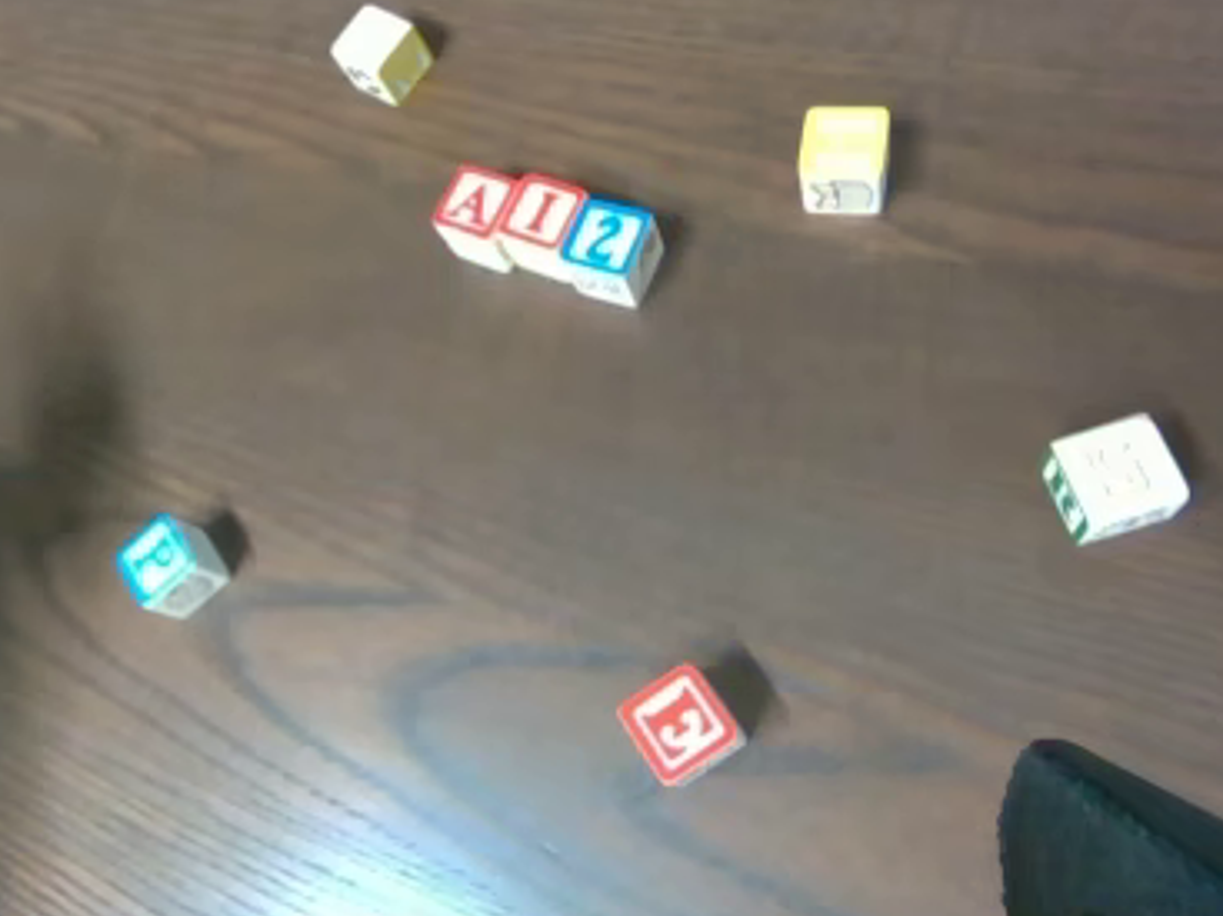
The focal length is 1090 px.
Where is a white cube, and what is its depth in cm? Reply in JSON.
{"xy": [1118, 487], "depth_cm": 33.9}
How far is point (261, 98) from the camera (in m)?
0.56
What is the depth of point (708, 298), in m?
0.44
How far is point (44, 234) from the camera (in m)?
0.58
